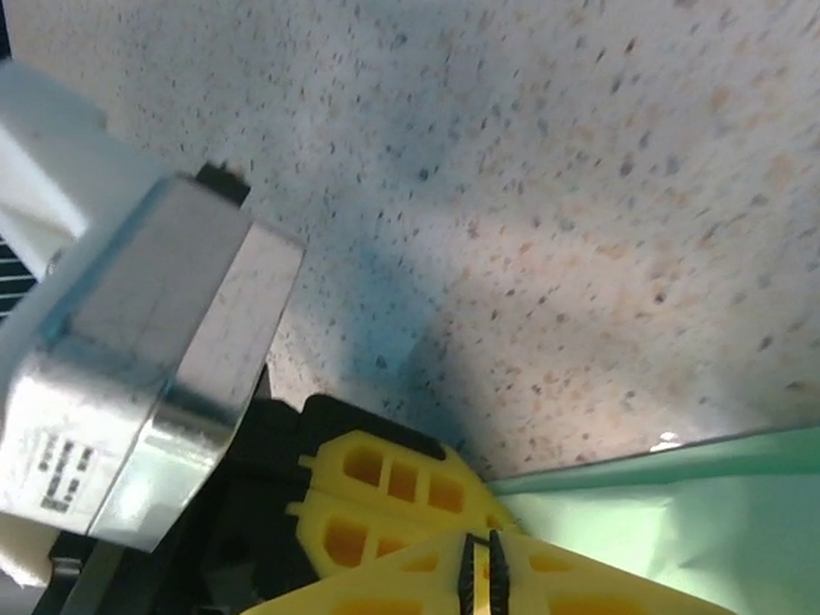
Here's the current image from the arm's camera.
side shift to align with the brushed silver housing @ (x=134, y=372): Left: 40 mm
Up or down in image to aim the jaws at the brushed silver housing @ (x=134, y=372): Up
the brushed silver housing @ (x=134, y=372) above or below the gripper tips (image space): Above
